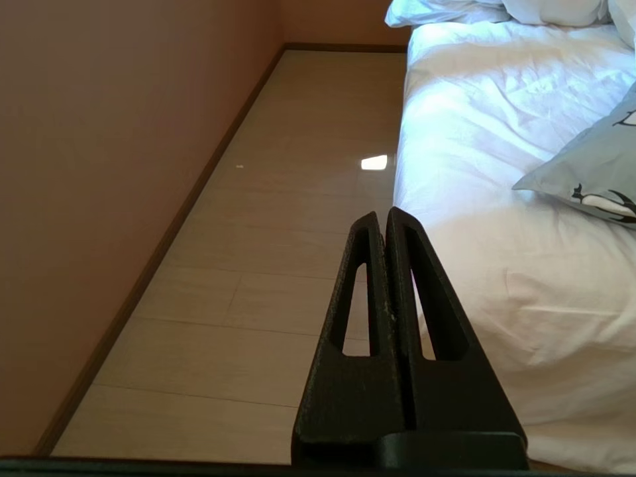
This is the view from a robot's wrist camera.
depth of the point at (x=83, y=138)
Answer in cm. 104.6 cm
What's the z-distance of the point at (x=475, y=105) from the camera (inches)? 31.9 in
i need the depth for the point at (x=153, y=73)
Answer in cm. 131.3 cm
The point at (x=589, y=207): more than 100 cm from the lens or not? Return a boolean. false
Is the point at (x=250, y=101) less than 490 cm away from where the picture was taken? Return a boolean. true
